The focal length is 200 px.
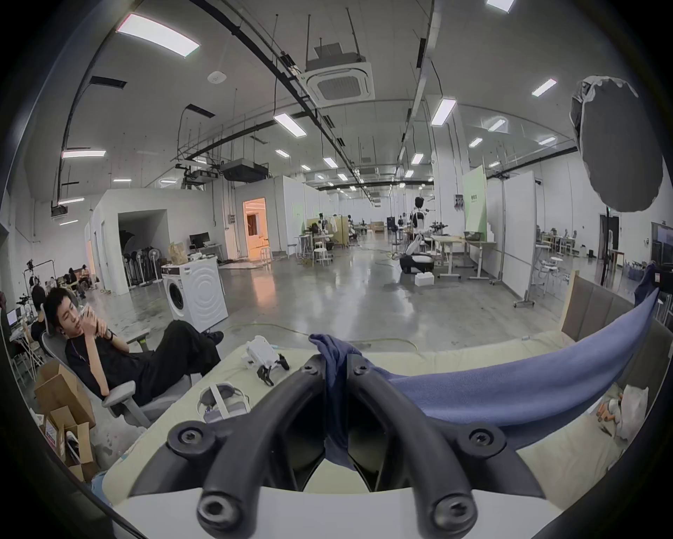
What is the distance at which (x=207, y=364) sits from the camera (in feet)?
2.706

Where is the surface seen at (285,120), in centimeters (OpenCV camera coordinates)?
(-104.0, -301.2, 317.2)

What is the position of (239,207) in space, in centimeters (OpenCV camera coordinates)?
(-363.9, -236.0, 666.5)

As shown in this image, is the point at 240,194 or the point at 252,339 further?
the point at 240,194

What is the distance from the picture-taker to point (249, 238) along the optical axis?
22.610 feet

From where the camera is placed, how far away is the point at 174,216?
490.6 cm

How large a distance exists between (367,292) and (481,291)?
183.8 cm

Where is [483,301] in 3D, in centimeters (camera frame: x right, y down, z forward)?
(201.5, 42.7, 222.6)

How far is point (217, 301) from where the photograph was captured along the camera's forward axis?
2.180m

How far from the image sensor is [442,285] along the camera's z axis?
3.048 metres

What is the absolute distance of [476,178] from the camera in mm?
2886

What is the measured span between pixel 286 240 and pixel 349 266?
9.345 ft

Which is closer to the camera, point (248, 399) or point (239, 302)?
point (248, 399)

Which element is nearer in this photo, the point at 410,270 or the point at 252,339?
the point at 252,339

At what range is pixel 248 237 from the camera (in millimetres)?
6836

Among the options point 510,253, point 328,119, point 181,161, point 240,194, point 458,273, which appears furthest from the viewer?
point 240,194

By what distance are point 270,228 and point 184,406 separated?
6701 mm

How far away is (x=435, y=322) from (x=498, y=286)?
1823 millimetres

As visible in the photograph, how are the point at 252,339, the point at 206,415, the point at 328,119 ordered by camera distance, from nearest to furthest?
the point at 206,415
the point at 252,339
the point at 328,119

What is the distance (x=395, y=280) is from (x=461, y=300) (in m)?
1.334

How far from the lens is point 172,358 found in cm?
65.9

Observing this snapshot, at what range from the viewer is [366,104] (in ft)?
14.615

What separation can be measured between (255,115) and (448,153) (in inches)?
217.84
